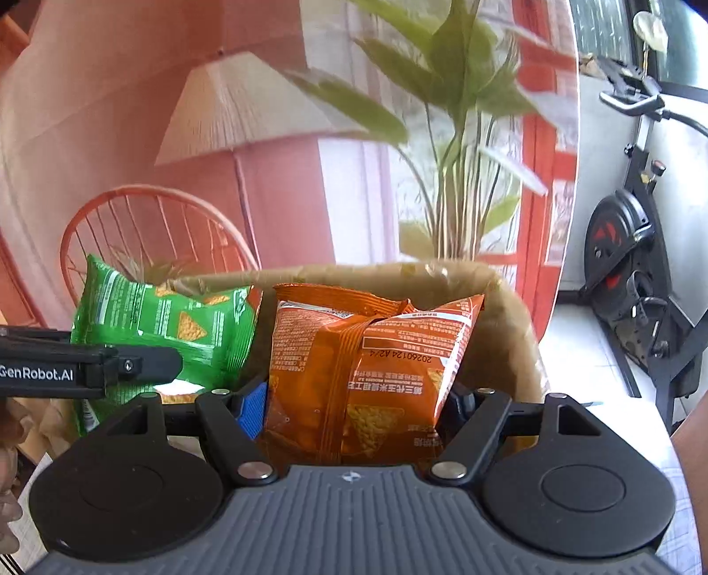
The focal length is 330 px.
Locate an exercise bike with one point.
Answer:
[633, 266]

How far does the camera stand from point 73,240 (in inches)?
15.86

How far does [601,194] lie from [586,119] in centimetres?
33.3

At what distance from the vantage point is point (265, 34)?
28.9 centimetres

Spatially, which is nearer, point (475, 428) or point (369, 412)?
point (475, 428)

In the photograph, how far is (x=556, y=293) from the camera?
51.2 centimetres

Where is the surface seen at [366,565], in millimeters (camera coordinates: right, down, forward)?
(2, 38, 35)

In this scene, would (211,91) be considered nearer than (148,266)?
Yes

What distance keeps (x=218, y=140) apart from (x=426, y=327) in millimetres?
375

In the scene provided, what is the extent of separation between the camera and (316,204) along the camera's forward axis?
419 millimetres

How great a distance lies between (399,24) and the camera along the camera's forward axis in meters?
0.29

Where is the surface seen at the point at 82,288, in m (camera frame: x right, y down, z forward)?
(-0.490, -0.010, 0.455)

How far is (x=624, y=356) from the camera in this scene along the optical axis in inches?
35.98

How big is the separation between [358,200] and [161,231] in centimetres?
28.6

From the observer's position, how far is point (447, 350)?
4.00 inches

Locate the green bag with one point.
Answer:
(168, 327)

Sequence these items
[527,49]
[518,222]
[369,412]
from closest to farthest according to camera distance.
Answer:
[369,412] → [527,49] → [518,222]

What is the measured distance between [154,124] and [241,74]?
0.13m

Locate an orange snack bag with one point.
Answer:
[367, 367]

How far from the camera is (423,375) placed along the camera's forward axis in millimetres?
98
